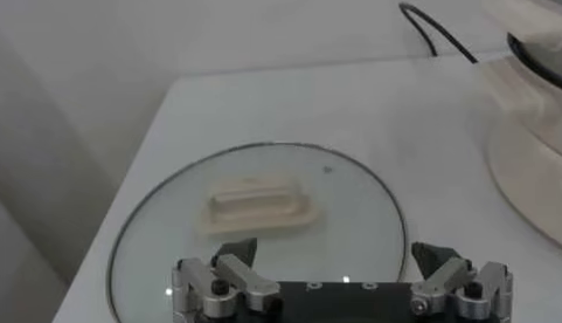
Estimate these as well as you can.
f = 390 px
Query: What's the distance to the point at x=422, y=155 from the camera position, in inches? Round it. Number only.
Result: 18
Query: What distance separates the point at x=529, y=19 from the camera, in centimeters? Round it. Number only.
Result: 26
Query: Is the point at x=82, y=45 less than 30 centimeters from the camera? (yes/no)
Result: no
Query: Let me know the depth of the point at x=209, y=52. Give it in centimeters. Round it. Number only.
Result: 64
